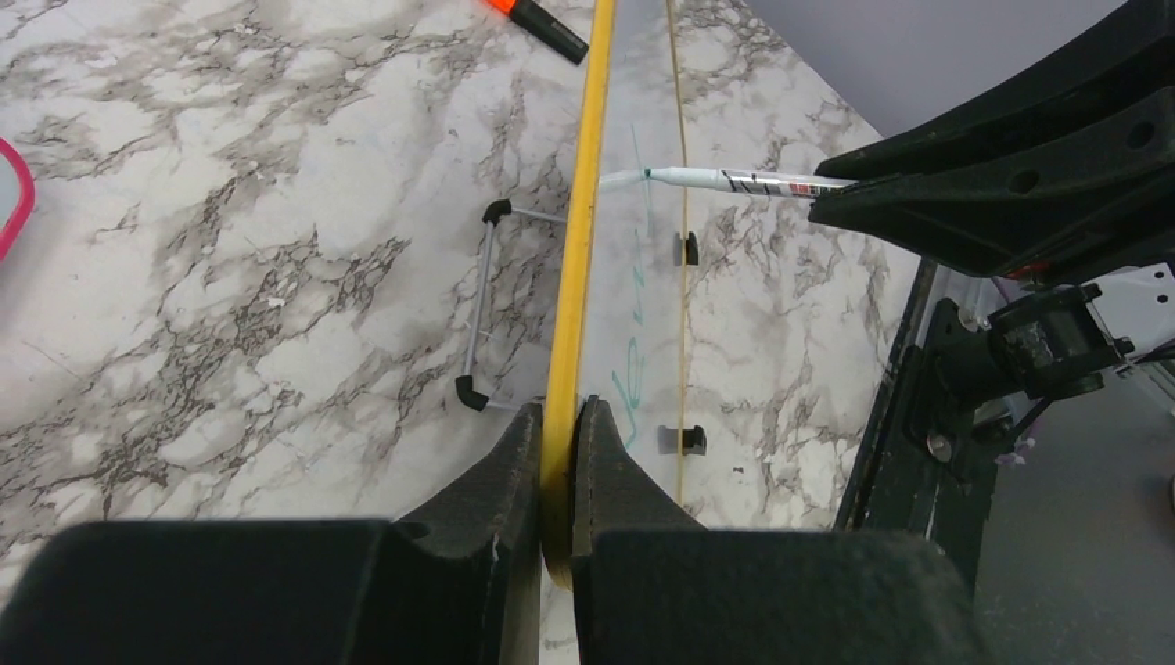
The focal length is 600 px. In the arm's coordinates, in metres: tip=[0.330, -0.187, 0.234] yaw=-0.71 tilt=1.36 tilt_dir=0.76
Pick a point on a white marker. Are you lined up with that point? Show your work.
White marker: at (761, 183)
Spot straight below the gripper: (417, 539)
Gap right in the image ≈ 0.100 m
Gap up in the image ≈ 0.126 m
Image right, in the arm's axes = (cos(yaw), sin(yaw)) = (cos(-0.71), sin(-0.71)) = (0.758, -0.652)
Image up, in the arm's axes = (-sin(yaw), cos(yaw)) = (0.652, 0.758)
Move = gap right × image right + gap up × image up = 0.100 × (0.758, -0.652) + 0.126 × (0.652, 0.758) = (0.158, 0.030) m
Goal = tip + move = (0.330, -0.187) + (0.158, 0.030) = (0.488, -0.157) m
Length of the move = √(0.158² + 0.030²) = 0.161 m
Lined up (within 0.02 m)? 0.161 ≥ 0.02, so no
